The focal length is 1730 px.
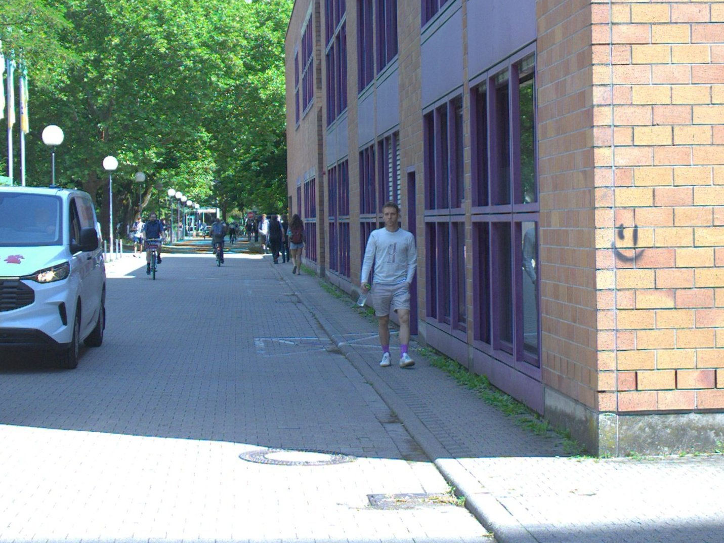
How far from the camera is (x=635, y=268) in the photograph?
10678mm

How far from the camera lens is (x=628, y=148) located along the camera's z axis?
10723mm

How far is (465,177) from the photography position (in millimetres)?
18006

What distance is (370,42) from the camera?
103ft

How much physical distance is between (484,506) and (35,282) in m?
8.84

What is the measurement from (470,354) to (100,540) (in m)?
9.34

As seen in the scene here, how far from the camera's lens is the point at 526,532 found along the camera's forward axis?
346 inches

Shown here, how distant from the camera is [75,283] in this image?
58.9ft

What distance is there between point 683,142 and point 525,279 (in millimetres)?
4535

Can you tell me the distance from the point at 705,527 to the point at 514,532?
3.21 ft

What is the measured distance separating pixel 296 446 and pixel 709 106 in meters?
3.80

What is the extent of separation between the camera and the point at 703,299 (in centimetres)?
1078

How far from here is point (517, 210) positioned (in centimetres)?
1646

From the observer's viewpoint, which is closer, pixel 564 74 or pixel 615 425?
pixel 615 425

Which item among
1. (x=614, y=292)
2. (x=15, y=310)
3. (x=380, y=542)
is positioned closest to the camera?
(x=380, y=542)

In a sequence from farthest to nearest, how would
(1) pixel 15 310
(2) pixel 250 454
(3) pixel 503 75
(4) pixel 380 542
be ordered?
(1) pixel 15 310
(3) pixel 503 75
(2) pixel 250 454
(4) pixel 380 542

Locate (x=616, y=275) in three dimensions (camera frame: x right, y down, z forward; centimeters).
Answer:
(158, 2, 1077)

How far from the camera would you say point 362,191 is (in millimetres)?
35325

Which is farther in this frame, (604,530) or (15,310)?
(15,310)

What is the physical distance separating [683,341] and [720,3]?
6.85 feet

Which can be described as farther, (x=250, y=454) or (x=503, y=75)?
(x=503, y=75)

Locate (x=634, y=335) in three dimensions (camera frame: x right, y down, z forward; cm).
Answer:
(169, 39, 1077)

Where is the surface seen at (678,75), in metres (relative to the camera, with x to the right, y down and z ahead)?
(1.96, -1.20, 10.75)
